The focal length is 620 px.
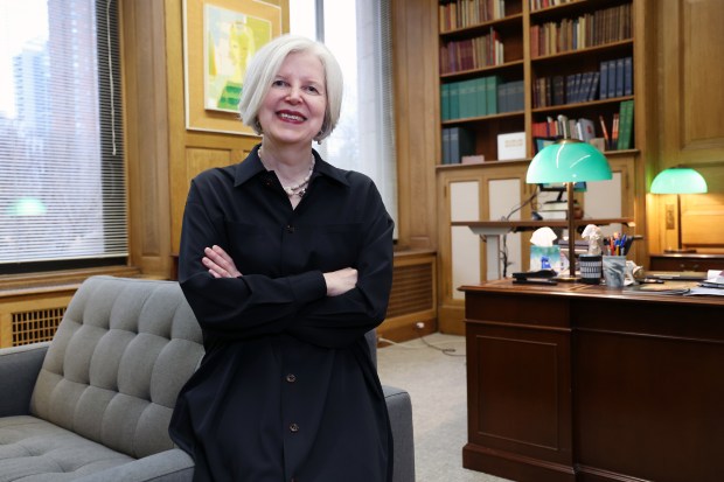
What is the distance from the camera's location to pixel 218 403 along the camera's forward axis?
4.12 feet

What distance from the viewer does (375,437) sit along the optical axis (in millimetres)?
1333

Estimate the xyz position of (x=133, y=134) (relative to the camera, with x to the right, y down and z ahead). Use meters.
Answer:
(-1.47, -0.68, 4.00)

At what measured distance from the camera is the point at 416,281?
5.48 metres

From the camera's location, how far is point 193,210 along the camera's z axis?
1.35m

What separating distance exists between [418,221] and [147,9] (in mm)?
2975

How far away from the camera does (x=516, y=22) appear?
5270mm

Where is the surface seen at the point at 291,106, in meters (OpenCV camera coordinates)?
(-0.16, -0.30, 1.37)

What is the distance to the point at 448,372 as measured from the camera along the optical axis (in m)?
4.25

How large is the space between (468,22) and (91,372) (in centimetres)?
453

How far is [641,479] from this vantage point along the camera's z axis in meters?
2.31

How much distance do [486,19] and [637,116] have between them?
1.53m

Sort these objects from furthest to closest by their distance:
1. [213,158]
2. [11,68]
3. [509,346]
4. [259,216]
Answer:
[213,158], [11,68], [509,346], [259,216]

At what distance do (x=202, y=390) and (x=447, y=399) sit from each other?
2.58 metres

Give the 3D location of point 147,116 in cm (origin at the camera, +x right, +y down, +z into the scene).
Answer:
(-135, -79, 393)

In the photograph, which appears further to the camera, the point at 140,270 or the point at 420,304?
the point at 420,304

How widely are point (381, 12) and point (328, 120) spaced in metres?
4.62

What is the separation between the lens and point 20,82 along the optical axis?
11.4 feet

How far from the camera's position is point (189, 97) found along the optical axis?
3922 millimetres

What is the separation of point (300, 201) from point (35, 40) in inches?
116

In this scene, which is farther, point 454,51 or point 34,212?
point 454,51

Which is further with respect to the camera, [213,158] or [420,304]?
[420,304]

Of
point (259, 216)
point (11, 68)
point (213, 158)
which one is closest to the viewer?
point (259, 216)
